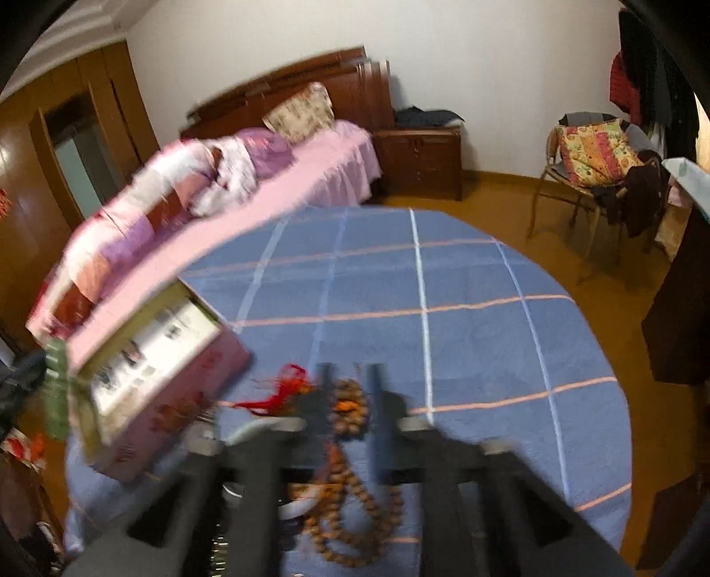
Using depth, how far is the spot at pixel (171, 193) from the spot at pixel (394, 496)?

43.8in

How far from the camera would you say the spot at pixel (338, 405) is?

7.0in

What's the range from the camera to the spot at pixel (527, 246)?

44.5in

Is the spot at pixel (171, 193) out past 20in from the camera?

Yes

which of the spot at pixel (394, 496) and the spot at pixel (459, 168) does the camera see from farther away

The spot at pixel (459, 168)

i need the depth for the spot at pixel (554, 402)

5.5in

